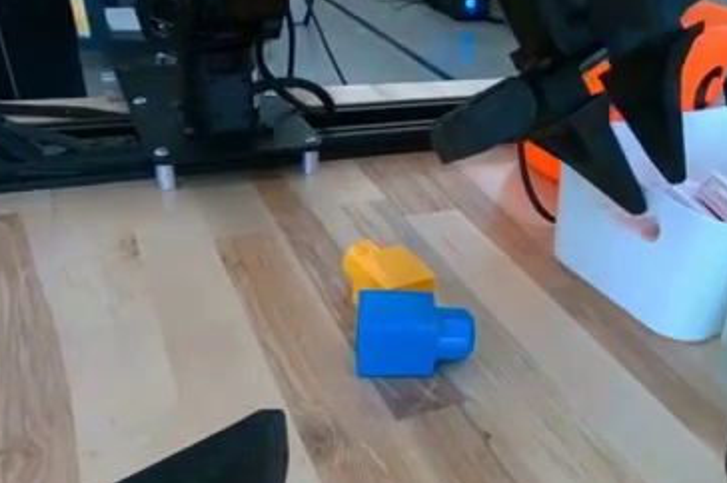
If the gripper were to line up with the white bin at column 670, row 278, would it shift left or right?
Right.

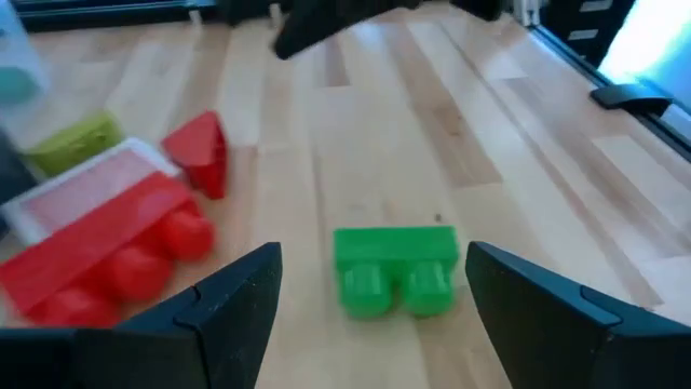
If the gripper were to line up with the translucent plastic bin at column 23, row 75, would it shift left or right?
Left.

